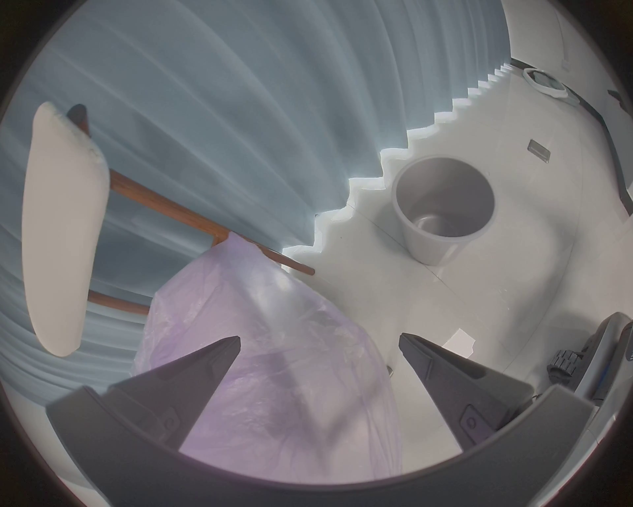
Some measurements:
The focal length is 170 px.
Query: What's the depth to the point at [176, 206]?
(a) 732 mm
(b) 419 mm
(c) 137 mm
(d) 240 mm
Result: d
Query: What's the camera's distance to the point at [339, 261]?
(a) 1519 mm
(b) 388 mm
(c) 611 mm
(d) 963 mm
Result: c
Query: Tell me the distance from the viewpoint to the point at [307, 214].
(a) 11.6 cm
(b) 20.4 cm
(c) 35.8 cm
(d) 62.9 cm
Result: d
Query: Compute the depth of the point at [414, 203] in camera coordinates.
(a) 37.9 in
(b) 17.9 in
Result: b
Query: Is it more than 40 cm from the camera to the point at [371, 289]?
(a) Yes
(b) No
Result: a
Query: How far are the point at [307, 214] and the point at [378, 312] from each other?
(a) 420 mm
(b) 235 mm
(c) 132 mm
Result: a
